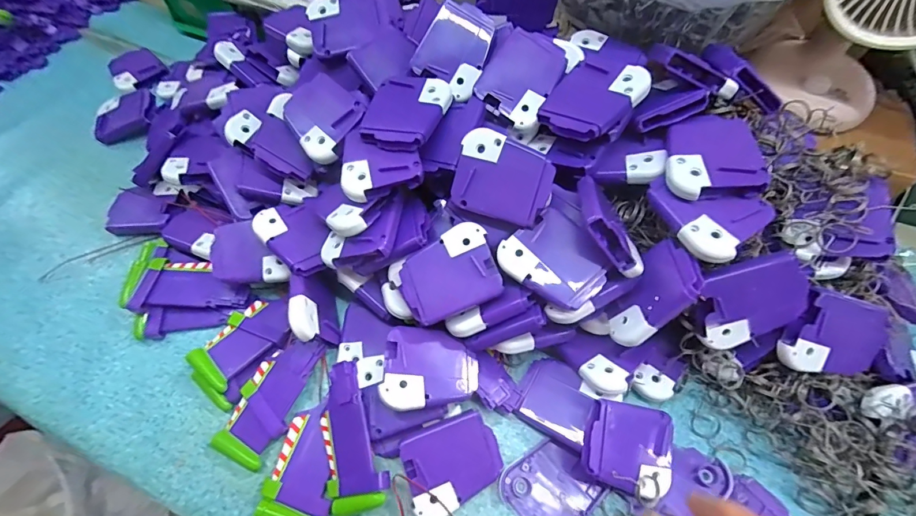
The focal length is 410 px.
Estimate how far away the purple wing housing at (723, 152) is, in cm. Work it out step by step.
Edges: (664, 174), (769, 174)
Actual size: about 6.4 cm
Size in the image = 769 - 664 = 105 px
Depth = focal length * actual size / size in the image = 410 * 6.4 / 105 = 25.0 cm
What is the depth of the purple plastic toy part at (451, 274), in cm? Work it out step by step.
Edges: (402, 294), (492, 254)
Actual size: about 6.3 cm
Size in the image = sqrt((492 - 402)^2 + (294 - 254)^2) = 98 px
Depth = focal length * actual size / size in the image = 410 * 6.3 / 98 = 26.4 cm
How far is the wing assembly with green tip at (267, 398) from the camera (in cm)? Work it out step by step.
Edges: (313, 341), (240, 465)
Actual size: about 10.0 cm
Size in the image = sqrt((313 - 240)^2 + (465 - 341)^2) = 144 px
Depth = focal length * actual size / size in the image = 410 * 10.0 / 144 = 28.5 cm
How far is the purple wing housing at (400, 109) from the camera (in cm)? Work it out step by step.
Edges: (364, 114), (445, 113)
Actual size: about 5.5 cm
Size in the image = sqrt((445 - 364)^2 + (114 - 113)^2) = 81 px
Depth = focal length * actual size / size in the image = 410 * 5.5 / 81 = 27.8 cm
